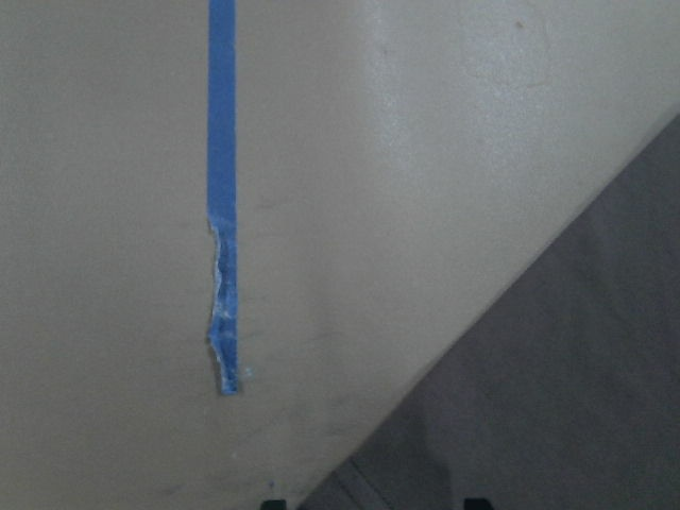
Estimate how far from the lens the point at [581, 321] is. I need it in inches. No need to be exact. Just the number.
7

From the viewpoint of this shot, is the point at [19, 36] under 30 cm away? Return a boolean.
True

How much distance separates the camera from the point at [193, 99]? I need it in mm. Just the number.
181

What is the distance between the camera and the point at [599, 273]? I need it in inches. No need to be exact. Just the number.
7

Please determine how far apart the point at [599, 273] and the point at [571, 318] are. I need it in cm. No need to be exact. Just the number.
2

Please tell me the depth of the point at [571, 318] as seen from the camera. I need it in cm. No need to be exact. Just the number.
18

